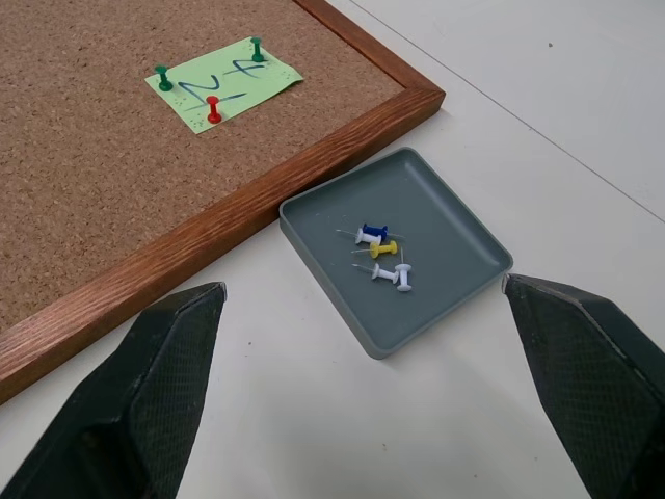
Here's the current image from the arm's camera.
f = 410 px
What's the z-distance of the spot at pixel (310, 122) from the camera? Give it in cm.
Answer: 23.5 centimetres
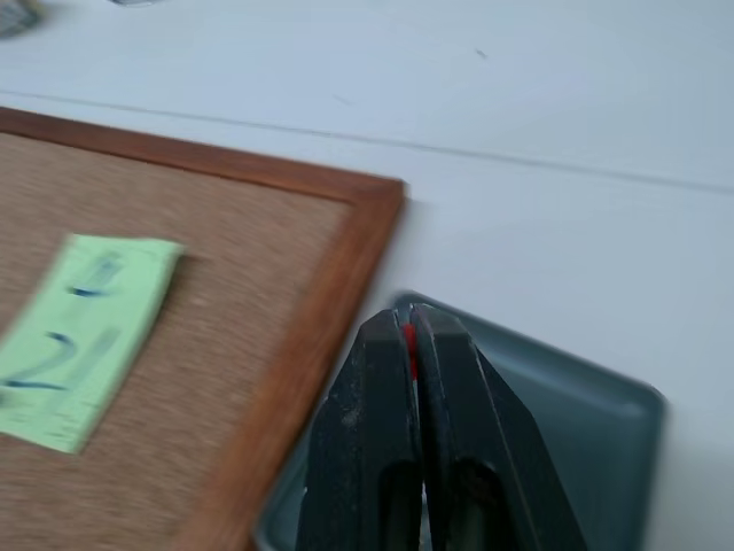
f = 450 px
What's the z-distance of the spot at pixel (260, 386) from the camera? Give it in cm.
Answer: 14.2 centimetres
